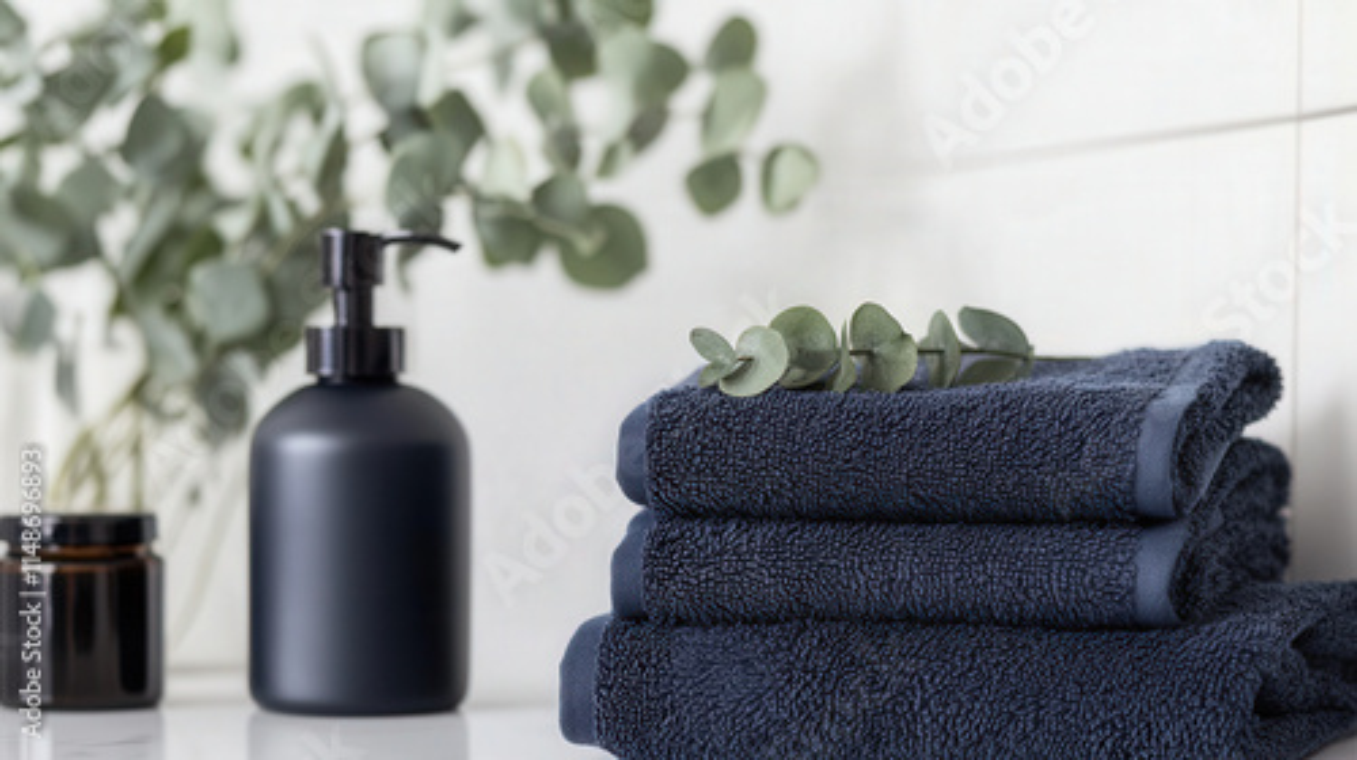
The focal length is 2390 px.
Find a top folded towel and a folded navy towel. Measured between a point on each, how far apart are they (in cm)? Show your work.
Top folded towel: at (956, 446), depth ≈ 77.4 cm
Folded navy towel: at (962, 565), depth ≈ 77.2 cm
Offset across the image ≈ 3.9 cm
Depth offset = 77.4 - 77.2 = 0.2 cm
Straight-line distance = √(offset across the image² + depth offset²) = √(3.9² + 0.2²) = 3.9 cm
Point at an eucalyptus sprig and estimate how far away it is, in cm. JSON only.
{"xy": [864, 354], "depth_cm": 84.5}
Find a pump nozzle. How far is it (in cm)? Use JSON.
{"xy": [356, 308], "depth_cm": 99.0}
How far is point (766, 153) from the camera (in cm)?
108.5
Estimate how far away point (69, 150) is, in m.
1.17
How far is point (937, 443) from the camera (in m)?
0.78
